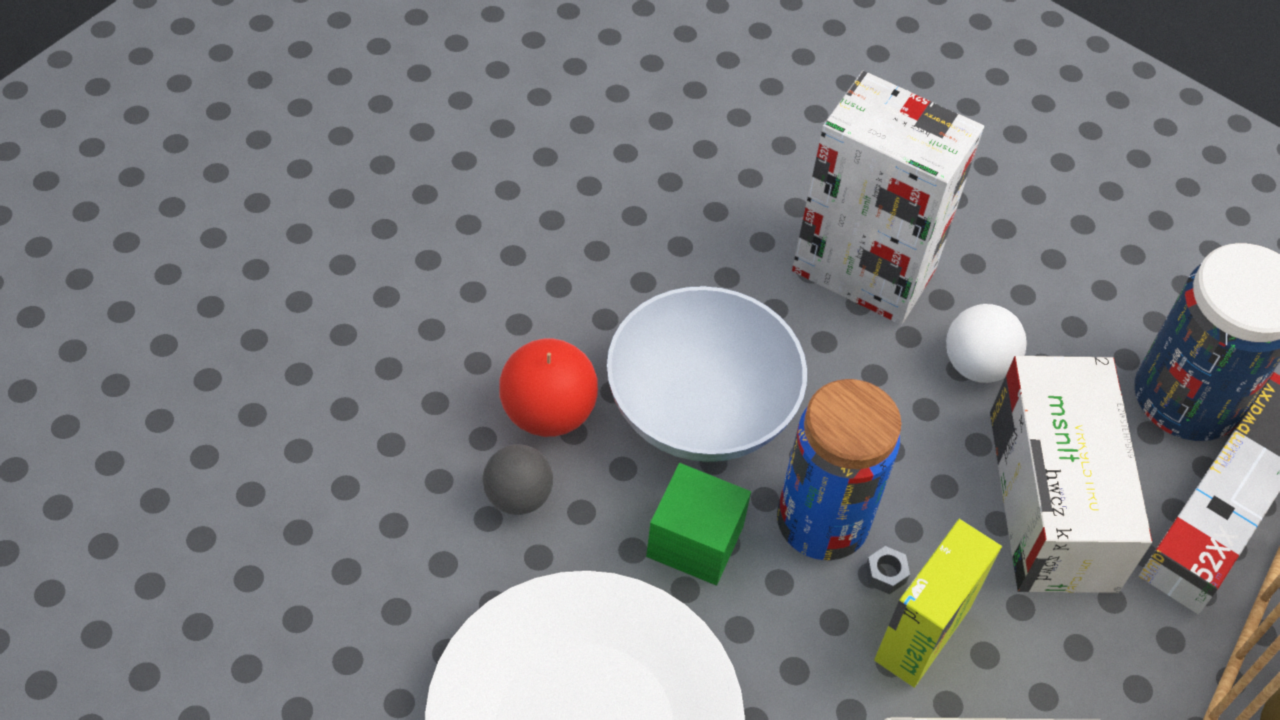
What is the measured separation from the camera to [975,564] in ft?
3.38

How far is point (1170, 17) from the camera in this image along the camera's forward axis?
271.5 cm

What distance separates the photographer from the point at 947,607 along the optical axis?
3.319 ft

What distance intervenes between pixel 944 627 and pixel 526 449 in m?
0.30

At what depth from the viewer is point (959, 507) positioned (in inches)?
45.56

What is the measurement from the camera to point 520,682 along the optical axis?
3.490 feet

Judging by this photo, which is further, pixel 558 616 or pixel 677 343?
pixel 677 343

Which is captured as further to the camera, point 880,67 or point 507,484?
point 880,67

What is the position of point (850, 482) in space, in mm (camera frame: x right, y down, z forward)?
(131, 76, 1034)

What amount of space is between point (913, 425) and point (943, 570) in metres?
0.19

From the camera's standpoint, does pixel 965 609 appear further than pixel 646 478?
No

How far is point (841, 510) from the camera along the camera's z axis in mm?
1064

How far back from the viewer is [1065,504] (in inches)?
42.37

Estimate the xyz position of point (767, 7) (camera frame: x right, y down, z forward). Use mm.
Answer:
(109, -301, 1420)

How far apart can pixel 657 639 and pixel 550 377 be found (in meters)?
0.19

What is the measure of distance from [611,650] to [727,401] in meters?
0.21

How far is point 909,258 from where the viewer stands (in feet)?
3.87
